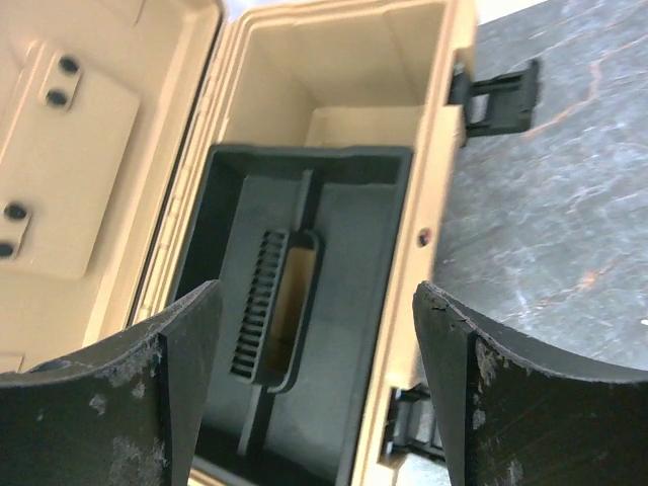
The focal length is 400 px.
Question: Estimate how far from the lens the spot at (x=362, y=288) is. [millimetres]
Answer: 338 mm.

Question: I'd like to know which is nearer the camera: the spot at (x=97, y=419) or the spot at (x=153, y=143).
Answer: The spot at (x=97, y=419).

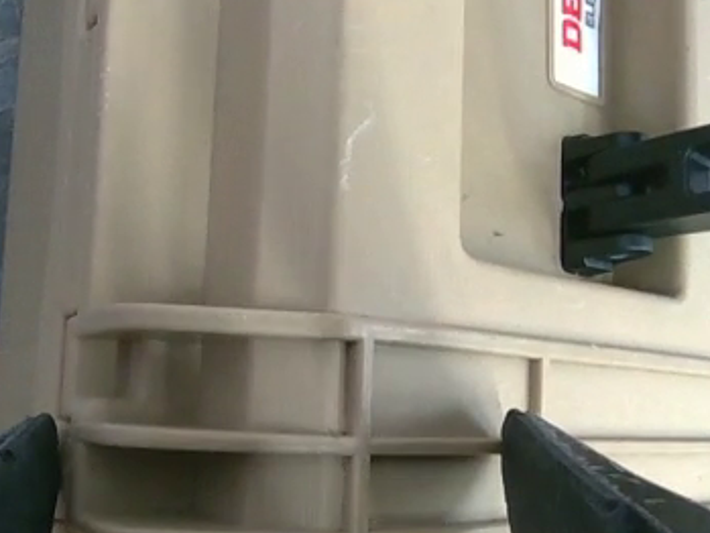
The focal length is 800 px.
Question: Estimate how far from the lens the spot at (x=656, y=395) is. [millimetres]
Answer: 191 mm.

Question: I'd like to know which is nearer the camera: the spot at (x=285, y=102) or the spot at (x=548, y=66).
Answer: The spot at (x=285, y=102).

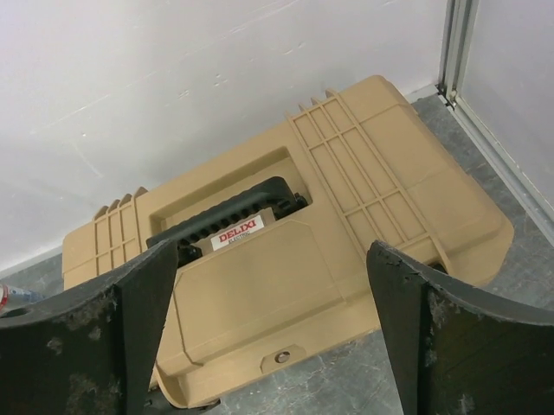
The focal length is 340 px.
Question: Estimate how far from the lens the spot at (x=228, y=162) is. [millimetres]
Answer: 372 mm.

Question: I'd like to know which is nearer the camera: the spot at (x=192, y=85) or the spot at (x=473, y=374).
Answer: The spot at (x=473, y=374).

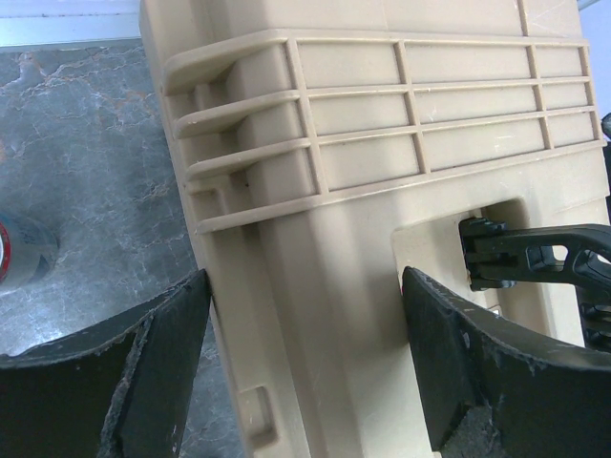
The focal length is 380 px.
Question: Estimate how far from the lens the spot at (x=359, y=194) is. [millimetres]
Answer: 125 mm.

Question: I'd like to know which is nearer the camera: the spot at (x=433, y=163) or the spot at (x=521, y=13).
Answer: The spot at (x=433, y=163).

